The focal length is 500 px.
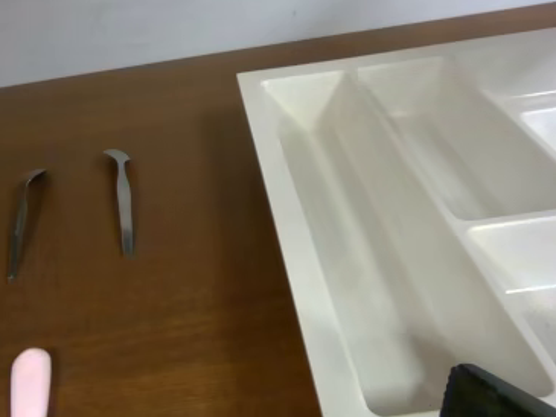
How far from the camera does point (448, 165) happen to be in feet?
1.31

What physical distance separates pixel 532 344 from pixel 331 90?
0.27 metres

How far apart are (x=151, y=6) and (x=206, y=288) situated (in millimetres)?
376

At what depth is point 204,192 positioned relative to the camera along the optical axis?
15.04 inches

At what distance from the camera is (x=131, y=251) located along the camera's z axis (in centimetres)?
33.4

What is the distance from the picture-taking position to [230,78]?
53.3cm

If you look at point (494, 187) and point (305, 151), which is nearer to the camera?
point (494, 187)

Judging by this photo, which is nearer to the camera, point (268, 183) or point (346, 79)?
point (268, 183)

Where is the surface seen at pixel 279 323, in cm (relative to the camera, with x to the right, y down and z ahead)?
(0.0, 6.6, 28.7)

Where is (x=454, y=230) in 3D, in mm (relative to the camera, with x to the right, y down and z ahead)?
(90, 12, 269)

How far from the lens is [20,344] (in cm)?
27.6

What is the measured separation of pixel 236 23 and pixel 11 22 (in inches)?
9.96

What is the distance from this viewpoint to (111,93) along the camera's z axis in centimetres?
52.4

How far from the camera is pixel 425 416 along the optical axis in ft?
0.61

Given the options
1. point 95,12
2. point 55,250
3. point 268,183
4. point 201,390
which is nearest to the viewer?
point 201,390

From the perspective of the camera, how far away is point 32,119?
1.599 ft

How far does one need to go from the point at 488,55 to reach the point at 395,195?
0.604ft

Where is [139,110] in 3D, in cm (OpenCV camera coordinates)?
(-14.1, -10.0, 49.0)

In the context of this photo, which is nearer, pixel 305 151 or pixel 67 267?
pixel 67 267

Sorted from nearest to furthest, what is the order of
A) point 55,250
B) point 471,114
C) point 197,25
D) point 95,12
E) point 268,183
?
1. point 268,183
2. point 55,250
3. point 471,114
4. point 95,12
5. point 197,25

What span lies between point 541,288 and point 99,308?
0.26m

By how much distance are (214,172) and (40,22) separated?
302 mm

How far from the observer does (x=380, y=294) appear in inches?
11.97
